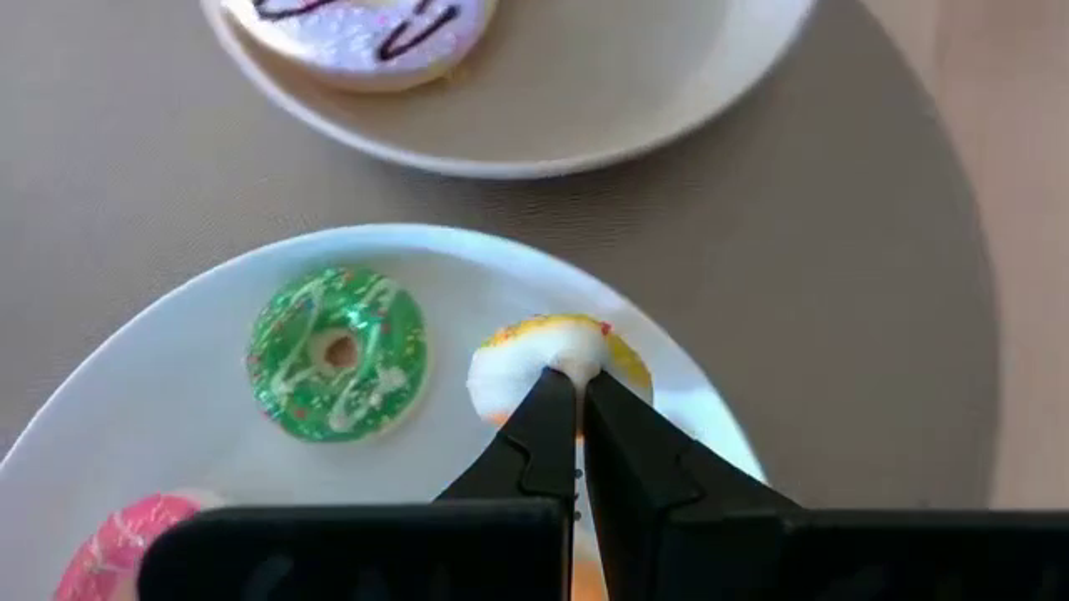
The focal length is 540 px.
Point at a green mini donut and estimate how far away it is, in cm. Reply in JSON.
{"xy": [336, 361], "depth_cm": 14.3}
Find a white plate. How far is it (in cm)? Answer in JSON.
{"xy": [151, 424], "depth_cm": 14.7}
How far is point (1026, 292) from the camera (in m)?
0.168
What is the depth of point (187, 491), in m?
0.143
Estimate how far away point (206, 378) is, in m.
0.152
